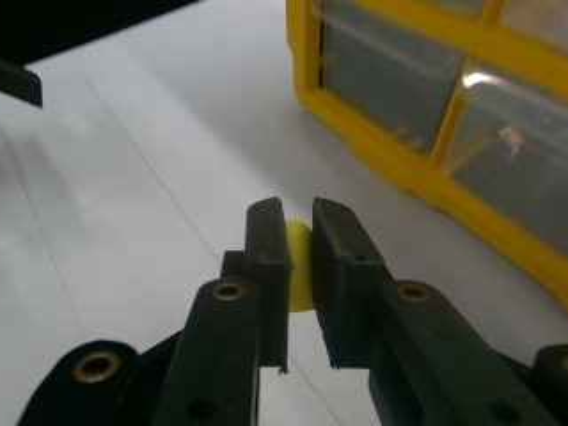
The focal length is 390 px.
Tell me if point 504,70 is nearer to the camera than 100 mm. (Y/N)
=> N
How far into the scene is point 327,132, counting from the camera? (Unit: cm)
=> 32.4 cm
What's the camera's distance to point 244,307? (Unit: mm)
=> 66 mm
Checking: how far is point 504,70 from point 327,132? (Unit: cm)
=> 15.5 cm
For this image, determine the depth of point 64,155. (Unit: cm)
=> 31.9 cm
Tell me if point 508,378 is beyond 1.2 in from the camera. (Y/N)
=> Y
